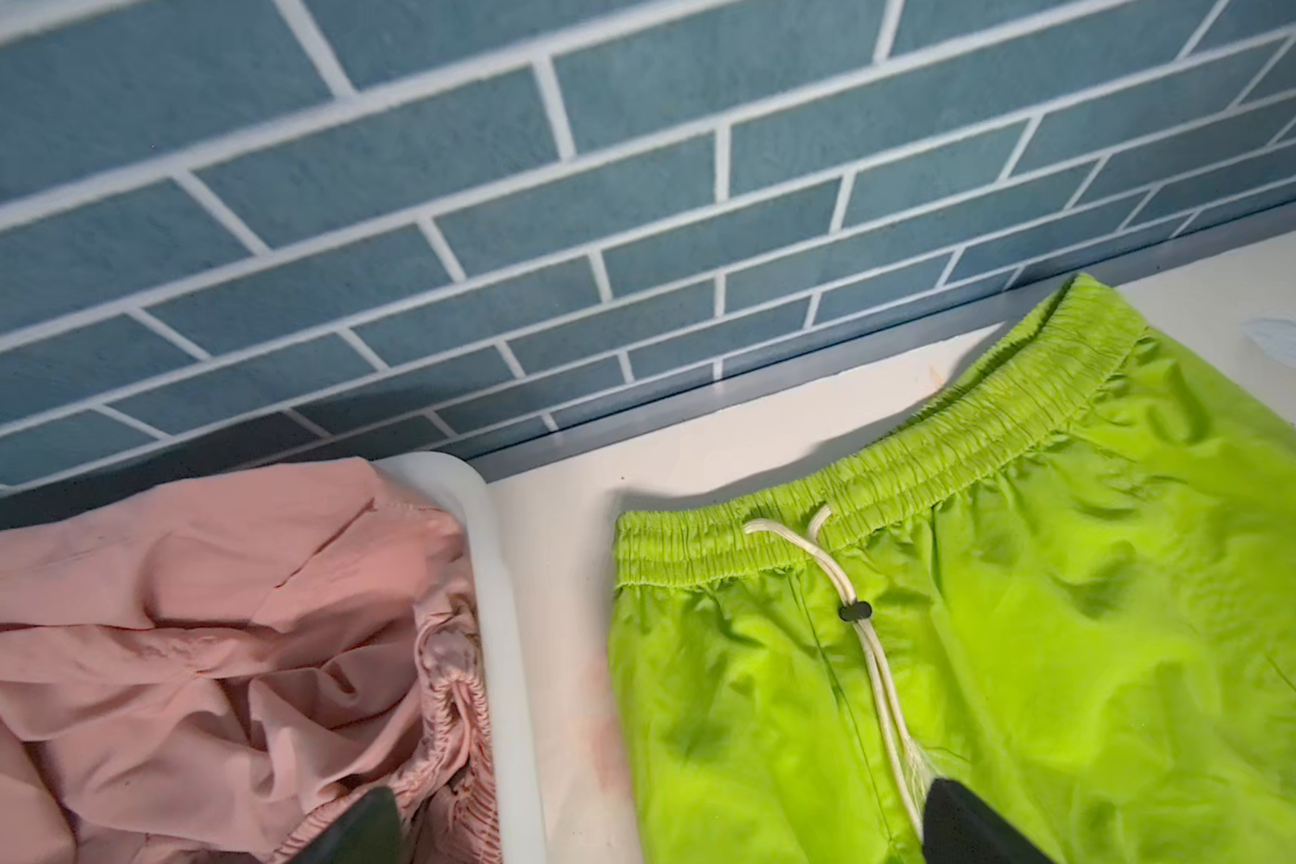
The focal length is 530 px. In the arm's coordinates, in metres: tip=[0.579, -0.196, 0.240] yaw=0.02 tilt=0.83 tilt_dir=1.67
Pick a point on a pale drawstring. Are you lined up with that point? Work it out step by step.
Pale drawstring: at (915, 769)
Going straight down, the gripper lands at: (682, 746)
Error right in the picture ≈ 0.113 m
Error up in the picture ≈ -0.009 m
Picture right, in the arm's axes = (cos(yaw), sin(yaw)) = (cos(0.02), sin(0.02)) = (1.000, 0.020)
Picture up, in the arm's axes = (-sin(yaw), cos(yaw)) = (-0.020, 1.000)
Move = error right × picture right + error up × picture up = 0.113 × (1.000, 0.020) + (-0.009) × (-0.020, 1.000) = (0.113, -0.007) m
Goal = tip + move = (0.579, -0.196) + (0.113, -0.007) = (0.692, -0.203) m
Distance to move = √(0.113² + (-0.007)²) = 0.113 m
Lined up (within 0.02 m)? 0.113 ≥ 0.02, so no
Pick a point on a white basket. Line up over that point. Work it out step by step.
White basket: at (438, 475)
Going straight down, the gripper lands at: (682, 746)
Error right in the picture ≈ -0.110 m
Error up in the picture ≈ 0.111 m
Picture right, in the arm's axes = (cos(yaw), sin(yaw)) = (cos(0.02), sin(0.02)) = (1.000, 0.020)
Picture up, in the arm's axes = (-sin(yaw), cos(yaw)) = (-0.020, 1.000)
Move = error right × picture right + error up × picture up = -0.110 × (1.000, 0.020) + 0.111 × (-0.020, 1.000) = (-0.112, 0.109) m
Goal = tip + move = (0.579, -0.196) + (-0.112, 0.109) = (0.467, -0.087) m
Distance to move = √((-0.112)² + 0.109²) = 0.156 m
Already lined up (within 0.02 m)? 0.156 ≥ 0.02, so no
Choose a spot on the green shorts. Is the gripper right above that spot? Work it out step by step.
Green shorts: at (1153, 600)
Going straight down, the gripper lands at: (682, 746)
Error right in the picture ≈ 0.245 m
Error up in the picture ≈ 0.065 m
Picture right, in the arm's axes = (cos(yaw), sin(yaw)) = (cos(0.02), sin(0.02)) = (1.000, 0.020)
Picture up, in the arm's axes = (-sin(yaw), cos(yaw)) = (-0.020, 1.000)
Move = error right × picture right + error up × picture up = 0.245 × (1.000, 0.020) + 0.065 × (-0.020, 1.000) = (0.244, 0.070) m
Goal = tip + move = (0.579, -0.196) + (0.244, 0.070) = (0.823, -0.126) m
Distance to move = √(0.244² + 0.070²) = 0.254 m
Lined up (within 0.02 m)? 0.254 ≥ 0.02, so no
